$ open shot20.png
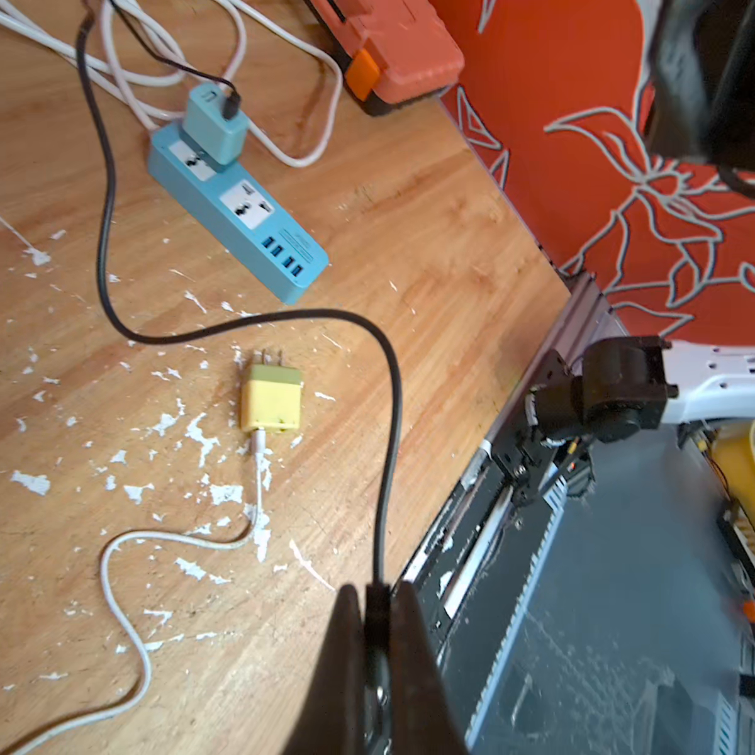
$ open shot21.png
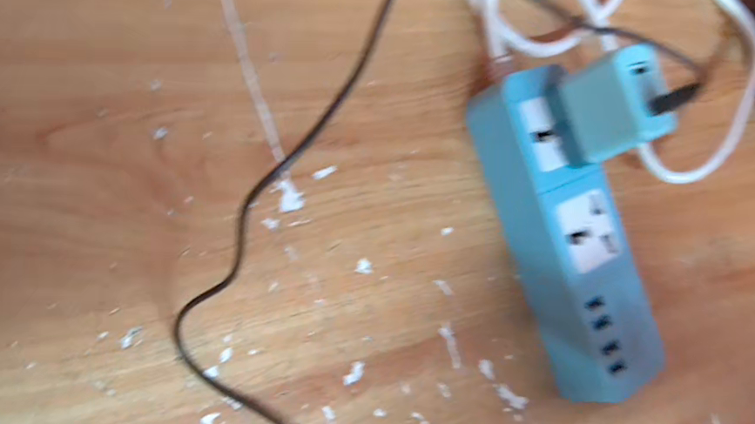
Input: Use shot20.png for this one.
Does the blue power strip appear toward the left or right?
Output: left
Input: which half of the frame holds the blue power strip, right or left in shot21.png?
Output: right
